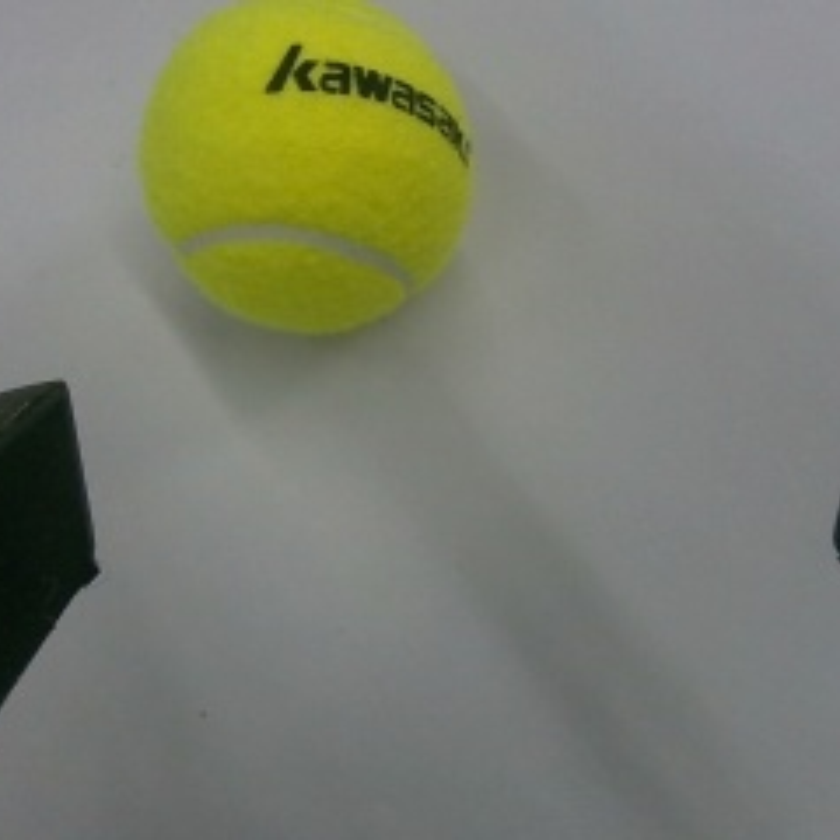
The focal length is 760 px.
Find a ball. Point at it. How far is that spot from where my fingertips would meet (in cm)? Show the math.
Where the fingertips would meet: pixel (467, 478), depth ≈ 11.2 cm
Ball: pixel (306, 162), depth ≈ 12.6 cm
Ahead = object depth − fingertip depth = 12.6 − 11.2 = 1.4 cm
Right of the fingertips ≈ -2.6 cm
Down from the fingertips ≈ -5.1 cm
Distance = √(ahead² + right² + down²) = √(1.4² + (-2.6)² + (-5.1)²) = 5.9 cm
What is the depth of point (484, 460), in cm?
17.2
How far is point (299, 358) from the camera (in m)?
0.180
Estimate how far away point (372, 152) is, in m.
0.129
